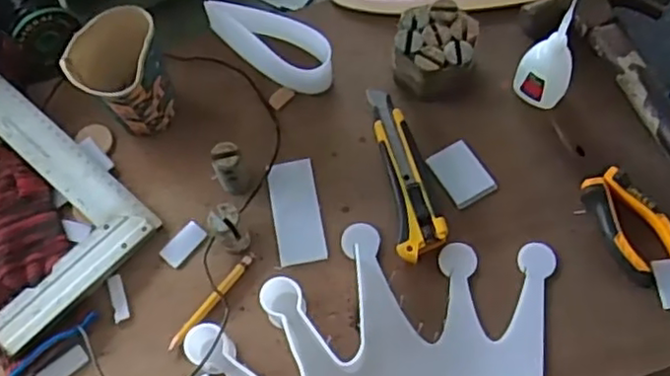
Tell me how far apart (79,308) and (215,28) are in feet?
0.899

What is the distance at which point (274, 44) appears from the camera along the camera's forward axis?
589 mm

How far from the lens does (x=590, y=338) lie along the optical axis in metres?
0.500

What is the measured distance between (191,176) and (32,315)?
16.6 cm

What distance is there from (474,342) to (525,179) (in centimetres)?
14.8

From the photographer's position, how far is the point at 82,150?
0.586 metres

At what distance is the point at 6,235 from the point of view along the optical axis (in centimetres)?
55.2

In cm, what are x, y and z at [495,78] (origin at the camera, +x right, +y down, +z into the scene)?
(14.6, -10.0, 60.1)

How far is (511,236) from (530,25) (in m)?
0.202

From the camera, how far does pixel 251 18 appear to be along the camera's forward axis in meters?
0.594

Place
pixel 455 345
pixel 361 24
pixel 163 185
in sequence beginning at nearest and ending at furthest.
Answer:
pixel 455 345, pixel 163 185, pixel 361 24

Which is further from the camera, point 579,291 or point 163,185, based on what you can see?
point 163,185

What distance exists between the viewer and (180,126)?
600 millimetres

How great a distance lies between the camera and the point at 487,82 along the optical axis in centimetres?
60.2

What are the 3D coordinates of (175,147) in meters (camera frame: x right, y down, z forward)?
(-0.141, -0.036, 0.590)

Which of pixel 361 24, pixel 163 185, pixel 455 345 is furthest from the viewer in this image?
pixel 361 24

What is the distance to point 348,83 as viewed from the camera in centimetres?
61.2

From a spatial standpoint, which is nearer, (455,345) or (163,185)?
(455,345)

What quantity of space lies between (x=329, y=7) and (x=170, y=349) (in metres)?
0.353

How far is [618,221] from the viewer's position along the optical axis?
1.718 feet

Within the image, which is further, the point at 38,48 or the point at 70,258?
the point at 38,48

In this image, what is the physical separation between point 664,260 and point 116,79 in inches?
18.22

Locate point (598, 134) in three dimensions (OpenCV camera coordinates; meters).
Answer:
(0.234, -0.047, 0.582)
